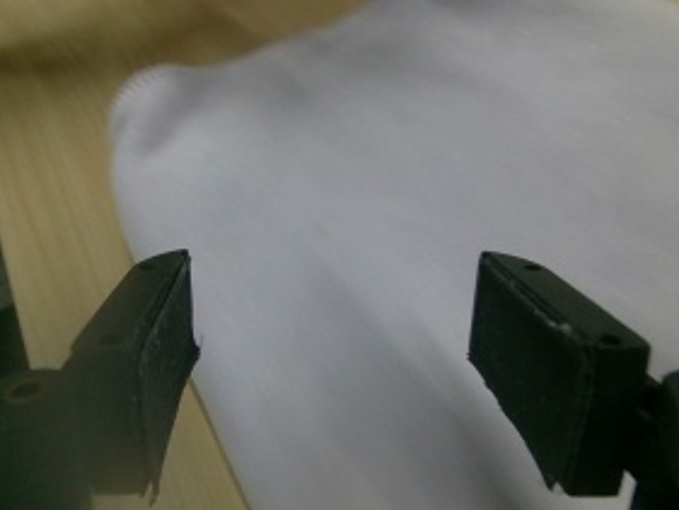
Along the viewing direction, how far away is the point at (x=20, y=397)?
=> 6.3 centimeters
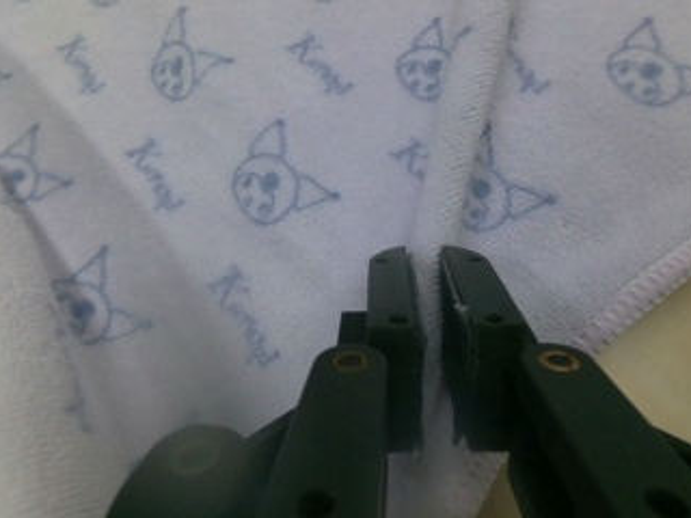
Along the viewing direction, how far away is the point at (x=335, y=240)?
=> 13.1 centimeters
